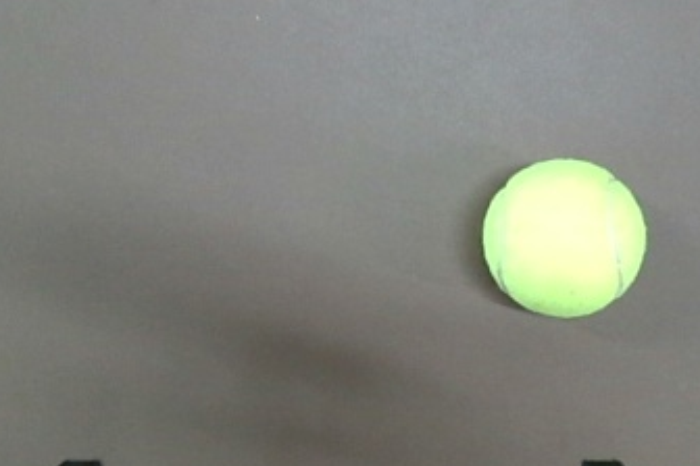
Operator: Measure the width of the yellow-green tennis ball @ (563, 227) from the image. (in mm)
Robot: 63
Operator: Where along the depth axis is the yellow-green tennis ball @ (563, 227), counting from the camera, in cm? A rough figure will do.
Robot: 32
